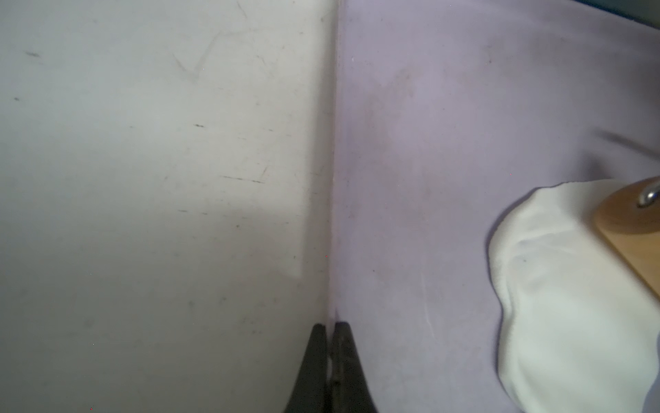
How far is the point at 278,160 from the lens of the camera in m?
0.101

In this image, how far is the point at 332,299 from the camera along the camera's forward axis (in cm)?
10.0

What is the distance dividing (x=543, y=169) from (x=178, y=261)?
185 mm

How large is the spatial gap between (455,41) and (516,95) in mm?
45

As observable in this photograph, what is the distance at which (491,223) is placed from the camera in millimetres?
116

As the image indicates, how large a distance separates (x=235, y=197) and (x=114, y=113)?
0.178ft

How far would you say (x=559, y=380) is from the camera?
0.111m

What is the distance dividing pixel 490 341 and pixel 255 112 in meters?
0.145

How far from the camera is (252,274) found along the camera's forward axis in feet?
0.314

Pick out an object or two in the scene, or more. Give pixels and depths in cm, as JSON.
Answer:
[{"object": "dough", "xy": [557, 286], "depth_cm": 11.7}]

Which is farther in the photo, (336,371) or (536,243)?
(536,243)

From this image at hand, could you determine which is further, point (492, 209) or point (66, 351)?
point (492, 209)

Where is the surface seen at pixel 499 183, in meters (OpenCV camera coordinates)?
(0.091, -0.009, 0.120)

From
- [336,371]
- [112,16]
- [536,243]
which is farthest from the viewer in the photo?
[536,243]

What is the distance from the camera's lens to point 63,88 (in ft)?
0.285

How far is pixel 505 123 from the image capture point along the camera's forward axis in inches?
4.96

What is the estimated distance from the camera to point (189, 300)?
9.0 centimetres

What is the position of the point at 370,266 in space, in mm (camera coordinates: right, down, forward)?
(20, 27, 104)
